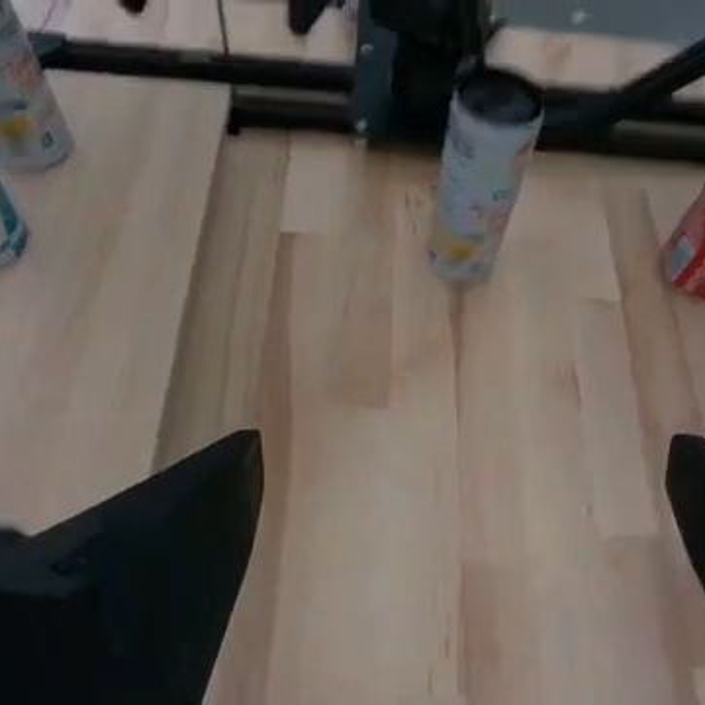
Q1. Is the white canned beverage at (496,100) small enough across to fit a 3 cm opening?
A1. no

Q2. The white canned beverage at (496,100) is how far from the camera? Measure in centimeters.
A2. 38.2

